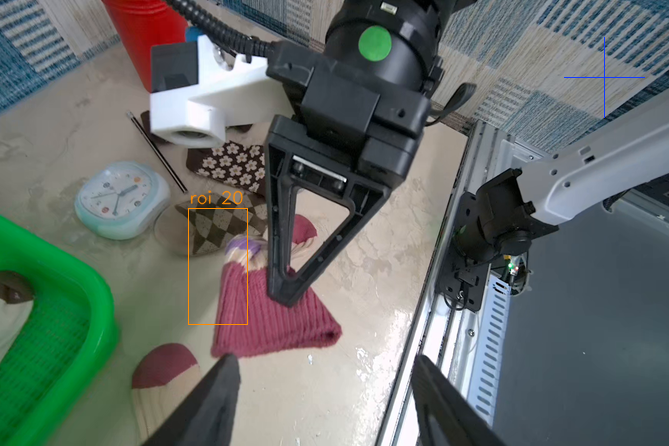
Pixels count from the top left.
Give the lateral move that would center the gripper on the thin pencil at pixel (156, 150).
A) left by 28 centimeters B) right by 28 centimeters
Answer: A
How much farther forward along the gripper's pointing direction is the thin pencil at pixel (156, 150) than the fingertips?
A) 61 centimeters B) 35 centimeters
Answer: B
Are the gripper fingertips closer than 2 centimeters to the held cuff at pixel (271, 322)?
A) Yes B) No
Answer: B
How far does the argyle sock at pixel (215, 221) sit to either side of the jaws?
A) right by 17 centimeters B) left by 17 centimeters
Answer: B
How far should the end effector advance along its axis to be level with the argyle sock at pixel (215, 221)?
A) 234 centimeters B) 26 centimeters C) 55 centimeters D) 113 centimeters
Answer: B
